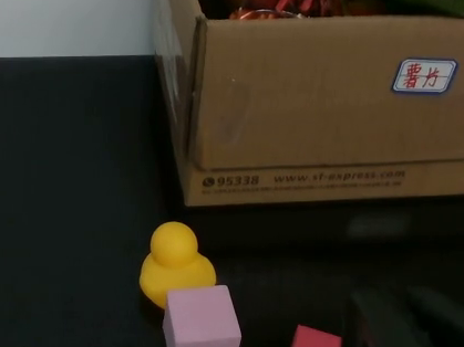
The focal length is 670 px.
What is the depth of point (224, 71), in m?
0.394
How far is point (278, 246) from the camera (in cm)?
45.4
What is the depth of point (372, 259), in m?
0.448
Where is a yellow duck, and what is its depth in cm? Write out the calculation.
Pixel: (175, 265)
Edge pixels: (155, 230), (181, 287)
Apparent span = √((181 - 155)² + (287 - 230)²) = 63 px
Actual span ≈ 3.9 cm
Distance from the camera = focal length × actual span / apparent span = 670 × 3.9 / 63 = 41.5 cm
